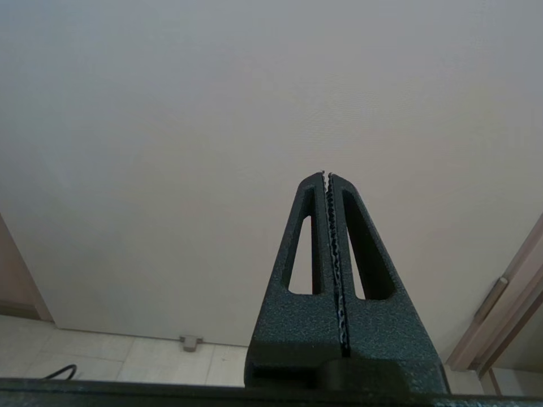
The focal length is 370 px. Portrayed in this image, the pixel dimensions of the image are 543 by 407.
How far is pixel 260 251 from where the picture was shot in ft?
2.12

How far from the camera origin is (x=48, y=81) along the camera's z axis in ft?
1.67

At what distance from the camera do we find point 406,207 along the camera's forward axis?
55.8 cm

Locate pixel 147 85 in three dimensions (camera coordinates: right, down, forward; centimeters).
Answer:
(-16.4, -15.7, 49.4)

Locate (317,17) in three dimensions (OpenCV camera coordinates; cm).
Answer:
(5.3, -21.5, 41.9)

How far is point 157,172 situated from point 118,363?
49.7 centimetres

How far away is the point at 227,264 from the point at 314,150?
284 mm

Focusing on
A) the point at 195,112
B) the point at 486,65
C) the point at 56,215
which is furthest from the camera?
the point at 56,215

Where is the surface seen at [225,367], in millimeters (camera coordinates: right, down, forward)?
(-100, 360, 802)

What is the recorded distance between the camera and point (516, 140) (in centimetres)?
47.2

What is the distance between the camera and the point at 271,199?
57.9 centimetres

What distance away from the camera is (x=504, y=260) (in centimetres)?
60.1

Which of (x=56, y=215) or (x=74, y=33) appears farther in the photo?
(x=56, y=215)

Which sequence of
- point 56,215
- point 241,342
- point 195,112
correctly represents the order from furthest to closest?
point 241,342 → point 56,215 → point 195,112

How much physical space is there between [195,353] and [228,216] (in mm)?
397

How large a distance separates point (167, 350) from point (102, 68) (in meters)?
0.62

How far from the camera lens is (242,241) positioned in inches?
25.18

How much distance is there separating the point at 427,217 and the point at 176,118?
1.341 ft

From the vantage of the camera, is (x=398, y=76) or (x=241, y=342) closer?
(x=398, y=76)

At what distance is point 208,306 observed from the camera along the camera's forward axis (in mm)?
757

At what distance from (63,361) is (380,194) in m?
0.77

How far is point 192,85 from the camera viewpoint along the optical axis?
19.10 inches

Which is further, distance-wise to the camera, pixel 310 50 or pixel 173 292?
pixel 173 292
